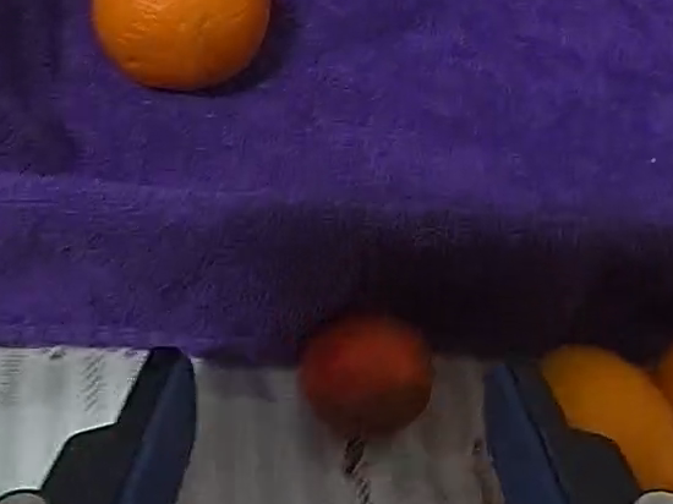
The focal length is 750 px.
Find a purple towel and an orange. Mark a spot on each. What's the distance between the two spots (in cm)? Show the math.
Purple towel: at (505, 124), depth ≈ 18.8 cm
Orange: at (185, 1), depth ≈ 15.3 cm
Difference across the image ≈ 7.8 cm
Depth difference = 18.8 − 15.3 = 3.5 cm
Straight-line distance = √(difference across the image² + depth difference²) = √(7.8² + 3.5²) = 8.5 cm
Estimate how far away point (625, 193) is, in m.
0.183
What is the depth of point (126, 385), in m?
0.131
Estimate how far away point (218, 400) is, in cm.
13.3
